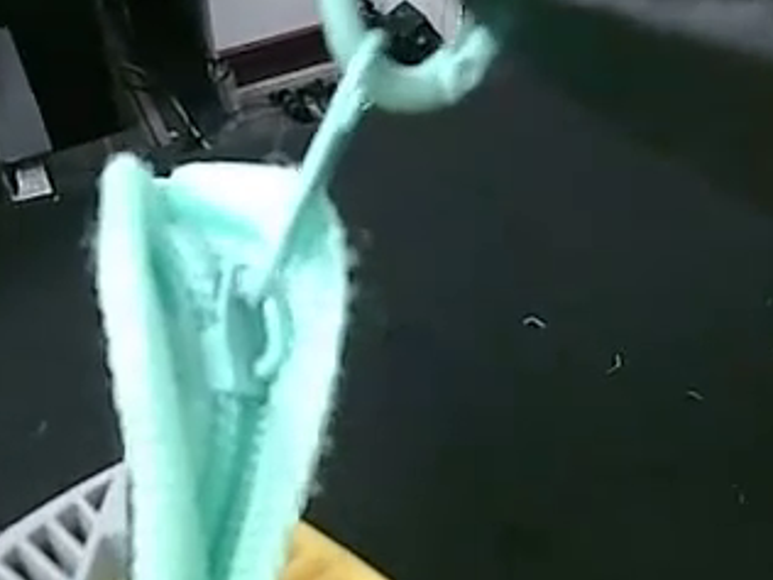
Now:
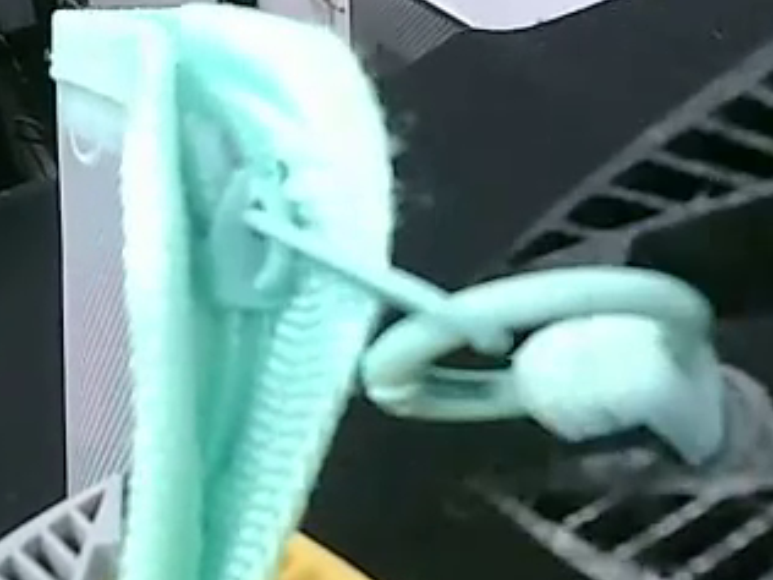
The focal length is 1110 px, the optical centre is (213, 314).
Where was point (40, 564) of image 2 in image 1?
on the gripper
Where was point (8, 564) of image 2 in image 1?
on the gripper
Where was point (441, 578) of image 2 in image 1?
out of view
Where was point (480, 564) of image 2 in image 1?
out of view
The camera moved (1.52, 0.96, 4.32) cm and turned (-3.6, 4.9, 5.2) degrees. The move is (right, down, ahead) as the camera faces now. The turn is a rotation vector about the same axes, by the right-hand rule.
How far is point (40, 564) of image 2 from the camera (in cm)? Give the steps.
In image 1: it moves with the camera, so can't triangulate
Depth ≈ 11.1 cm
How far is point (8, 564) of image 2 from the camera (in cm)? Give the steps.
In image 1: it moves with the camera, so can't triangulate
Depth ≈ 10.7 cm
